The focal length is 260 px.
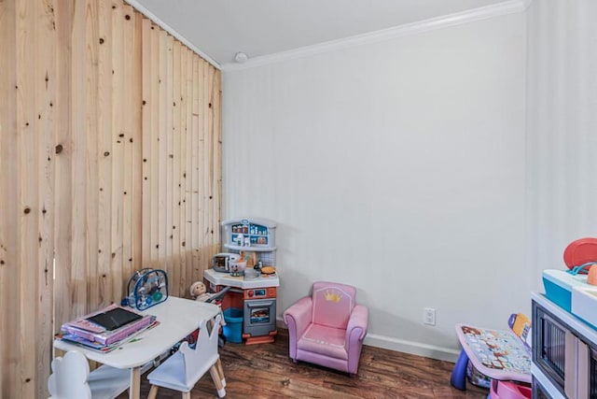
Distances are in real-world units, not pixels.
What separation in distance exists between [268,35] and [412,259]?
231 centimetres

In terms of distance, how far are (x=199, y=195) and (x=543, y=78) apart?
9.32 ft

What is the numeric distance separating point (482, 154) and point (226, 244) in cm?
244

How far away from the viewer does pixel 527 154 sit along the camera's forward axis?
189 centimetres

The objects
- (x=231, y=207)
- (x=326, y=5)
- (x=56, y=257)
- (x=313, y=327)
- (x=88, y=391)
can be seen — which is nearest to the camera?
(x=88, y=391)

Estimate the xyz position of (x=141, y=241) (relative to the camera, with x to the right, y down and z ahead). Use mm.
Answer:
(-1207, 322, 1985)

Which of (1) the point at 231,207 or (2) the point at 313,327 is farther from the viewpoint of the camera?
(1) the point at 231,207

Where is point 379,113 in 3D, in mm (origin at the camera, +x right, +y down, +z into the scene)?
(709, -754, 2271)

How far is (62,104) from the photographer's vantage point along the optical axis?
149cm

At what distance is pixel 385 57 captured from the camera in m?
2.25

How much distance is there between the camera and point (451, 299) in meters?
2.09

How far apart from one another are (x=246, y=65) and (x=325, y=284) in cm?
234

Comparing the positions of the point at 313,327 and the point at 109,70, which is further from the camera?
the point at 313,327

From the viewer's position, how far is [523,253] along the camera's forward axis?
1925 mm

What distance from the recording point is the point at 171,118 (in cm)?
223

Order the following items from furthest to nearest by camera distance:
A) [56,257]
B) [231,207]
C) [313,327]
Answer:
[231,207] → [313,327] → [56,257]

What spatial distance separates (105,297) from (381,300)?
2111 mm

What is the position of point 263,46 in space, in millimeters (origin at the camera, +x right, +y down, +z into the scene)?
(-331, -1448, 2447)

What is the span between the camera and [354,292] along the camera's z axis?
2.29m

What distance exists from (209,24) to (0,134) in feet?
5.25

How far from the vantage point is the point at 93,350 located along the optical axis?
1229mm

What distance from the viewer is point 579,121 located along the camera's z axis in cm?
138

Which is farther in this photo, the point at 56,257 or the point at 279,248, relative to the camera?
the point at 279,248
